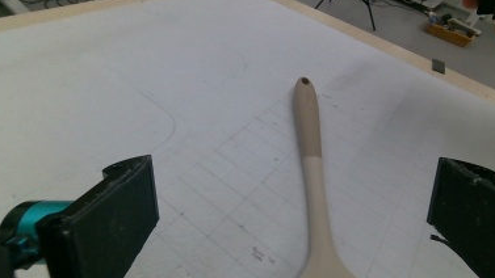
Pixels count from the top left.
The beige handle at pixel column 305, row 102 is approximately 0.8 inches in width.
